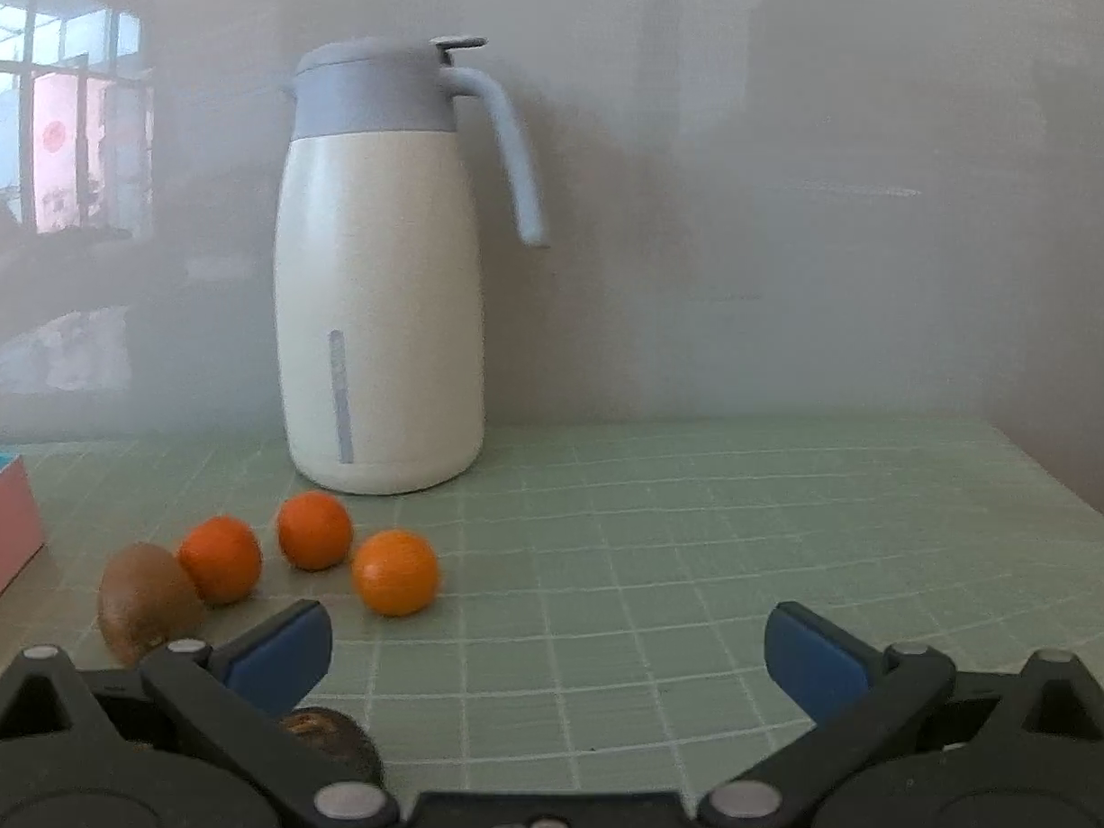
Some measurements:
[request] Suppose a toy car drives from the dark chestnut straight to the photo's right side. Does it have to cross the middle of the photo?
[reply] yes
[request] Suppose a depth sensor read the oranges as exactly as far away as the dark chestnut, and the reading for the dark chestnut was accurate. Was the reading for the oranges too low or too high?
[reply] too low
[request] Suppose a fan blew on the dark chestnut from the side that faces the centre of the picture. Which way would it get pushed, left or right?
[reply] left
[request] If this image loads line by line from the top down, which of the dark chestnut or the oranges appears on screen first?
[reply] the oranges
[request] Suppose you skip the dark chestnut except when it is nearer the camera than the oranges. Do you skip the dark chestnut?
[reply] no
